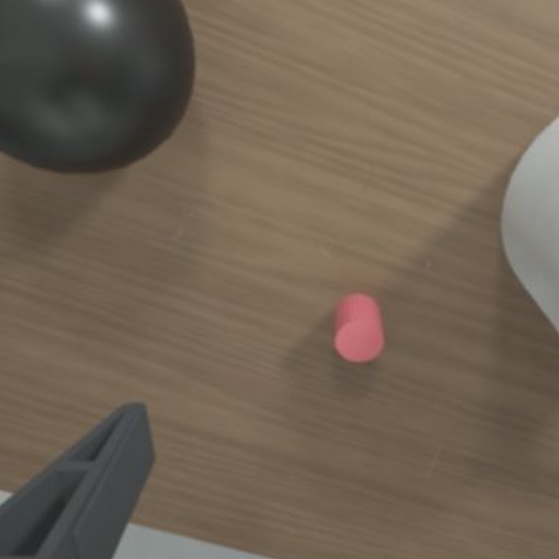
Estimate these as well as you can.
distance camera the ball at (54, 37)
(in millimetres) Digits only. 122
If I'm looking through this camera, how far away is the surface at (48, 220), in millimetres? Digits only. 212
Is the separation between the cap at (358, 327) and the camera under 80mm? (Y/N) N
Could you check if the surface at (65, 347) is closer to the camera than 560mm? (Y/N) Y
Need to know the nearer one: the surface at (407, 112) or the surface at (54, 283). surface at (407, 112)
What distance separates the surface at (149, 304) from the camera, in millimetres? Digits only. 223
Checking: how far is the surface at (350, 52) from my camera right now, in millimetres? Digits only. 175
